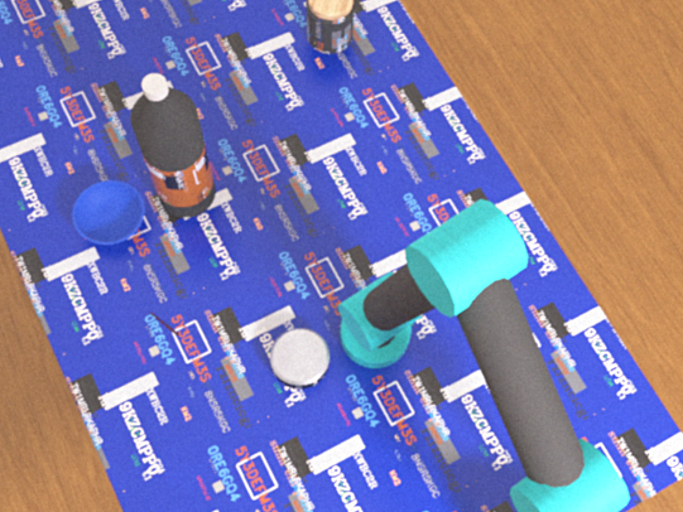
Q: Which one is deeper in the image, the bottle seen at column 173, row 148 or the jar seen at column 330, row 15?
A: jar
Q: Which one is deeper in the image, the point at column 29, row 308 or the point at column 250, row 235?
A: point at column 29, row 308
Q: Which one is deeper in the image, the bowl seen at column 107, row 212 or the point at column 24, row 366?
A: point at column 24, row 366
Q: Which one is deeper in the image, the point at column 236, row 222 or the point at column 628, row 32?
A: point at column 628, row 32
Q: Which one is deeper in the image, the can seen at column 299, row 358 or the point at column 506, row 323?
A: can seen at column 299, row 358
